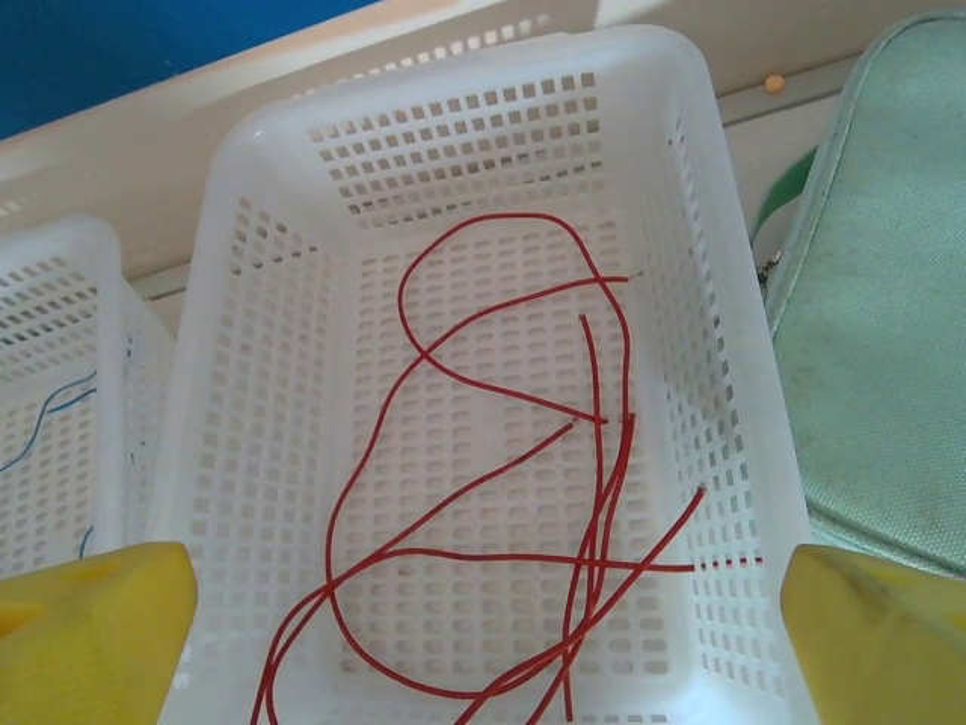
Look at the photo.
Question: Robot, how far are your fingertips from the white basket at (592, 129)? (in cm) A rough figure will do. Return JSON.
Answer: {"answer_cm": 30}

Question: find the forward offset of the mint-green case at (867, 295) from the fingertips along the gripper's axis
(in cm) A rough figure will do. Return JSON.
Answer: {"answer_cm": 16}

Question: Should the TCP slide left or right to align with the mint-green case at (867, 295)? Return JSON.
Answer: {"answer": "right"}

